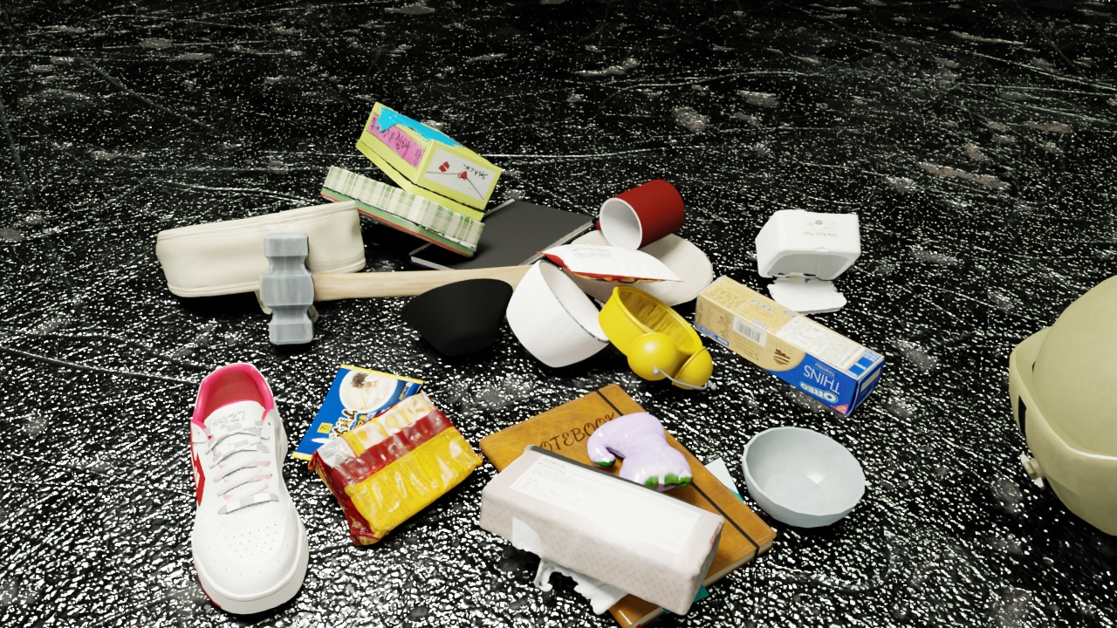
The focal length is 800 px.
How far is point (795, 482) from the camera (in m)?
0.70
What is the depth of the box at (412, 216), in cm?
100.9
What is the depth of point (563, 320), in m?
0.83
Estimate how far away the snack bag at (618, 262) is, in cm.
91.3
